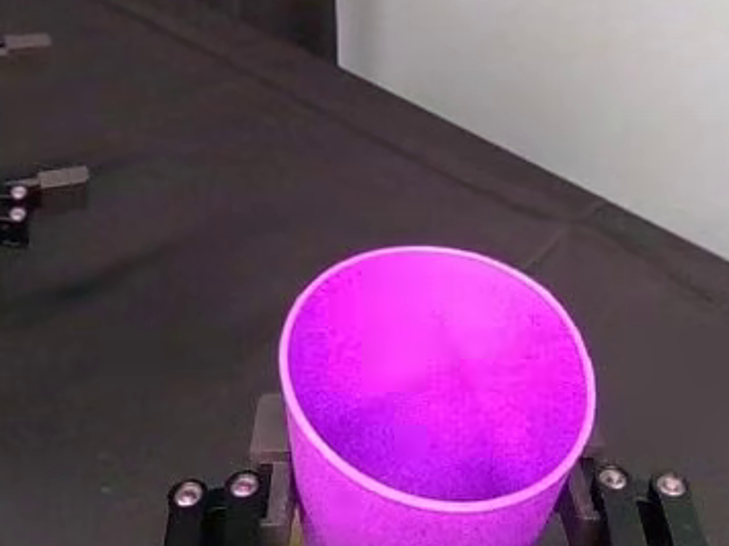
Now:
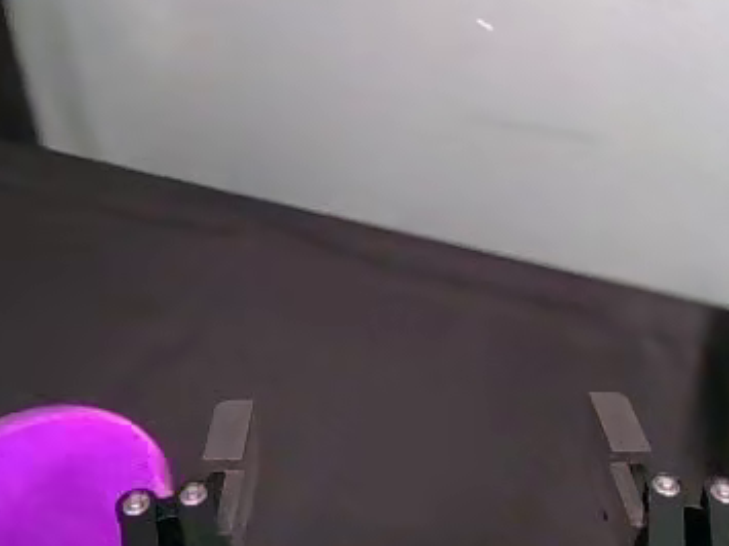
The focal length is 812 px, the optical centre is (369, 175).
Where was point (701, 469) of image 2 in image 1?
out of view
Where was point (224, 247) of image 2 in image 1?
[528, 228]
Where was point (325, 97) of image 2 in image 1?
[636, 72]
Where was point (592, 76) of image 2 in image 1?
out of view
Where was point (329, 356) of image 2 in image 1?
[634, 389]
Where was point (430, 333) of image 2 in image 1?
out of view
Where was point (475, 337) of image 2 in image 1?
out of view
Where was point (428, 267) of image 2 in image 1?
out of view
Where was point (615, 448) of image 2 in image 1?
on the gripper
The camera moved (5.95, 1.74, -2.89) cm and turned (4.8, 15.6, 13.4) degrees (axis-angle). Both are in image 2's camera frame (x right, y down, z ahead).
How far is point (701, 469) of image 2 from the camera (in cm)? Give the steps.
In image 1: out of view, so can't triangulate
Estimated depth: about 32.7 cm
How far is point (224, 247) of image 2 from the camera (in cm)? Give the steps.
In image 1: (528, 228)
Lens distortion: small
Without the rotation = (528, 228) rotated by (-4.8, -15.6, -13.4) degrees = (323, 283)
Disparity in x = 323 - 224 = 99 px
Pixels from centre = 323 - 369 = -46 px
Depth = (focal length * move right - pixels from centre * move ahead) / disparity = (812 * 5.95 - (-46) * (-2.89)) / 99 = (4831.4 - 132.94) / 99 = 4698.46 / 99 = 47.5 cm
